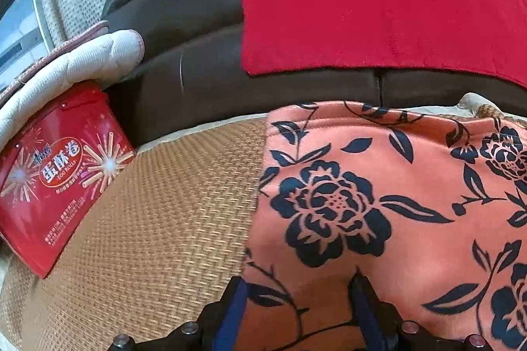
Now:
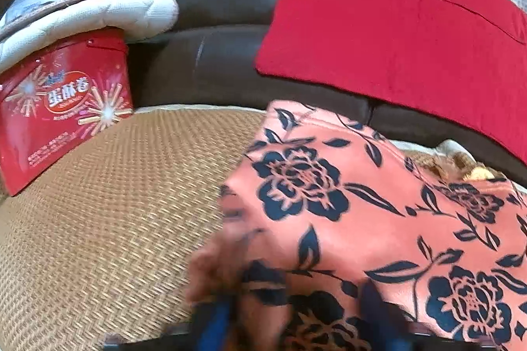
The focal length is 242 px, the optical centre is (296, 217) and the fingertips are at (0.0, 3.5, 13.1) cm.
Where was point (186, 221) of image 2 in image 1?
[223, 278]
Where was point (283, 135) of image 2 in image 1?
[294, 153]
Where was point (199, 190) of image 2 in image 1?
[225, 237]
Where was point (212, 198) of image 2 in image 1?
[242, 243]
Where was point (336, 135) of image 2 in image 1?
[353, 135]
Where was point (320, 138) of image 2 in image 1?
[336, 144]
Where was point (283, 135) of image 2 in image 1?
[294, 152]
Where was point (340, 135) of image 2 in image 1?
[358, 134]
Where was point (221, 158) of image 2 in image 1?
[238, 190]
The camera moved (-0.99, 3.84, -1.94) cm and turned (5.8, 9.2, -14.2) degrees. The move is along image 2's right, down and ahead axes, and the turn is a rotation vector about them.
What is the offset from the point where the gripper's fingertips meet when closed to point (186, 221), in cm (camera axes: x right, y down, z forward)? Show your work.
Same point in image 1: (223, 278)
Lens distortion: small
With the camera's turn undone = (223, 278) rotated by (-5.8, -9.2, 14.2) degrees = (158, 283)
Disparity in y = 283 - 221 = 62 px
Pixels from centre = 283 - 217 = 66 px
Depth = (focal length * move down - pixels from centre * move ahead) / disparity = (242 * 3.84 - 66 * (-1.94)) / 62 = (929.28 - (-128.04)) / 62 = 1057.32 / 62 = 17.1 cm
Right of the camera ≈ -8.4 cm
Down from the camera ≈ 0.3 cm
Offset = (right, down, depth) - fingertips = (-8.4, 0.3, 17.1) - (0.0, 3.5, 13.1) = (-8.4, -3.2, 4.0) cm
Would closing now pinch that exact spot? no
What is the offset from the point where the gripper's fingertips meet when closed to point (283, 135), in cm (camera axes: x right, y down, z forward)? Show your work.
Same point in image 1: (294, 153)
Lens distortion: small
With the camera's turn undone = (294, 153) rotated by (-5.8, -9.2, 14.2) degrees = (268, 175)
Disparity in y = 175 - 135 = 40 px
Pixels from centre = 175 - 217 = -42 px
Depth = (focal length * move down - pixels from centre * move ahead) / disparity = (242 * 3.84 - (-42) * (-1.94)) / 40 = (929.28 - 81.48) / 40 = 847.8 / 40 = 21.2 cm
Right of the camera ≈ -1.2 cm
Down from the camera ≈ -7.5 cm
Offset = (right, down, depth) - fingertips = (-1.2, -7.5, 21.2) - (0.0, 3.5, 13.1) = (-1.2, -11.0, 8.1) cm
Would closing now pinch that exact spot? no
